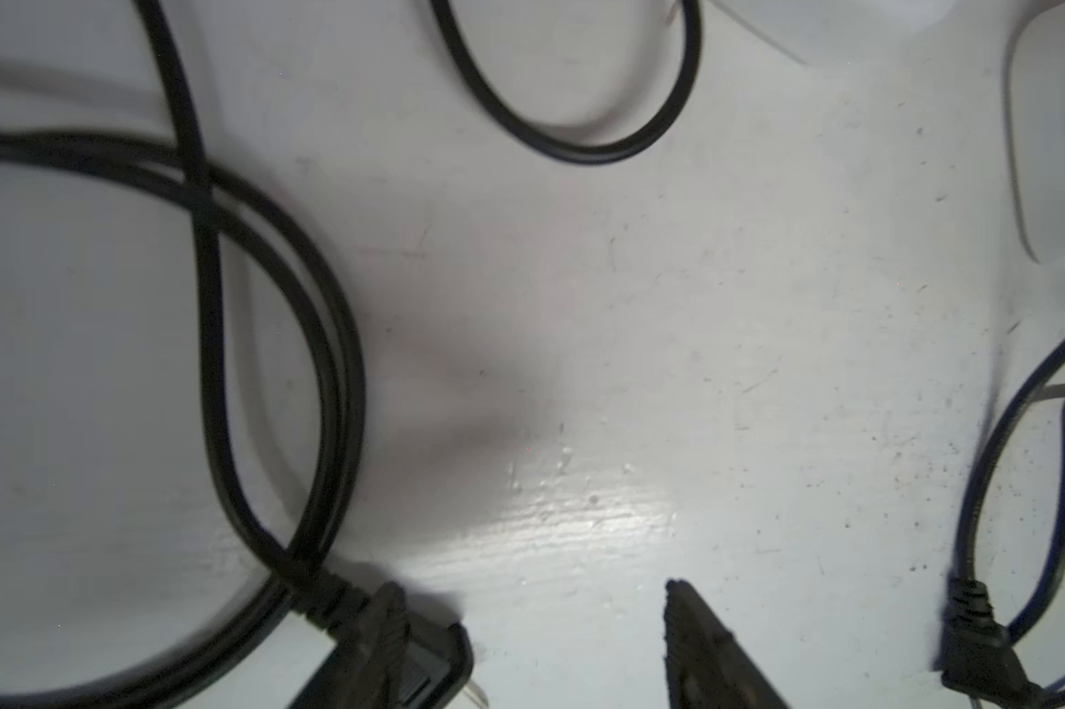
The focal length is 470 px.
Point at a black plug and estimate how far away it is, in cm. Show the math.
Pixel: (979, 661)
Edge pixels: (945, 685), (1012, 649)
Apparent span = sqrt((1012 - 945)^2 + (685 - 649)^2) = 76 px
Real span ≈ 2.9 cm
Depth = focal length * real span / apparent span = 470 * 2.9 / 76 = 17.9 cm
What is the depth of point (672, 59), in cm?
13.9
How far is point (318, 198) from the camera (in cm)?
11.5
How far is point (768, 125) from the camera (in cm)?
15.0
